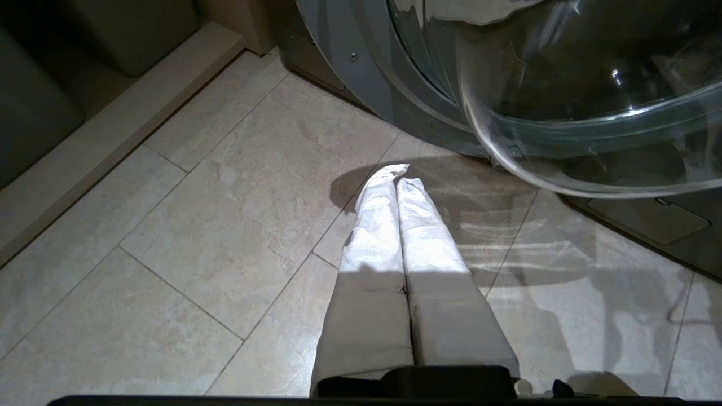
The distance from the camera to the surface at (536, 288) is 73.5 cm.
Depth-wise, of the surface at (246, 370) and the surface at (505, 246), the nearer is the surface at (246, 370).
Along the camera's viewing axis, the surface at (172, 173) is 82.8 cm out.
